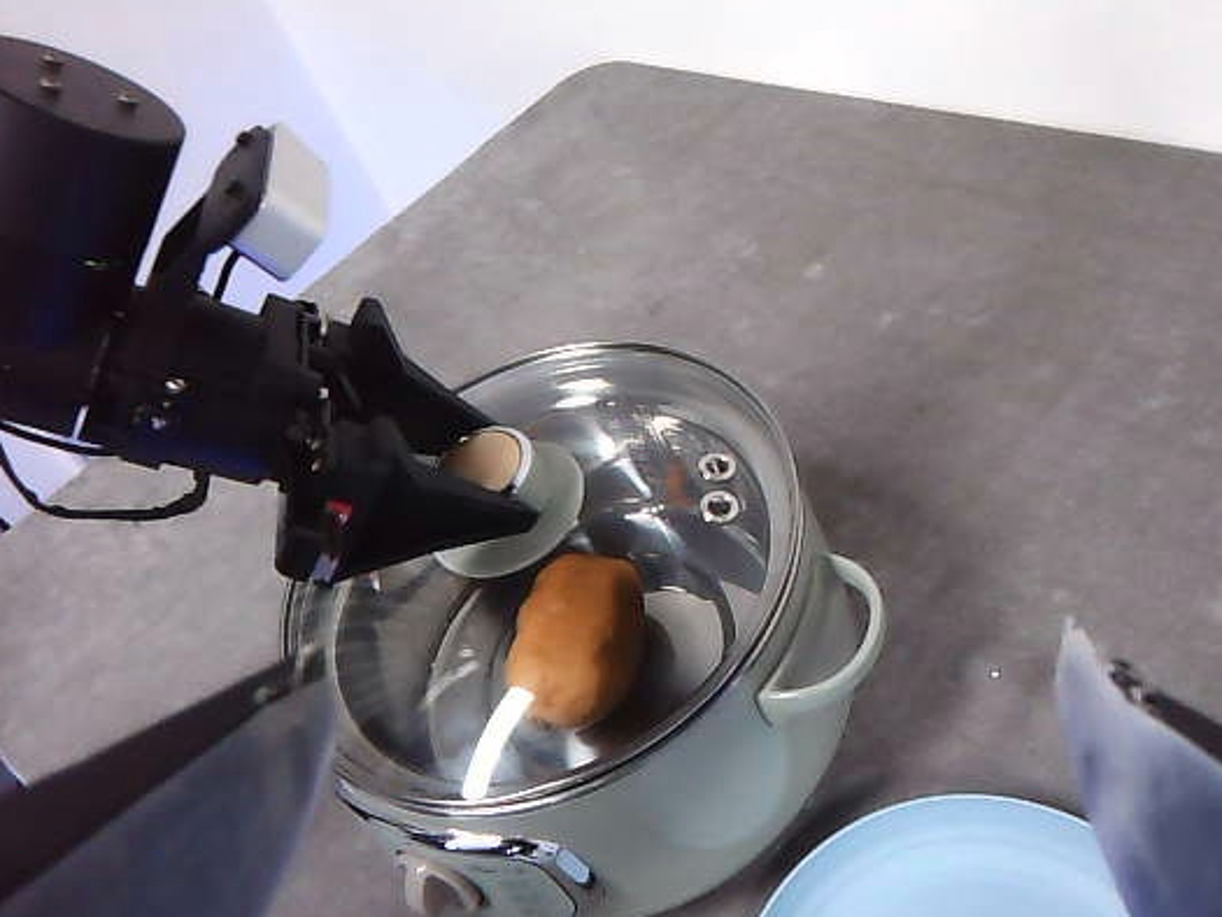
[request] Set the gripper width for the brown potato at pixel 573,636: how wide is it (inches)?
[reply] approximately 2.3 inches
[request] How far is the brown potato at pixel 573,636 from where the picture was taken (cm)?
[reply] approximately 47.2 centimetres
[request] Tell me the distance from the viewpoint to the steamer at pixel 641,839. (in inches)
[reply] approximately 16.3 inches
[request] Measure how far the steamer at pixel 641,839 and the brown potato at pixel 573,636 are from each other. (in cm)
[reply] approximately 9.7 centimetres
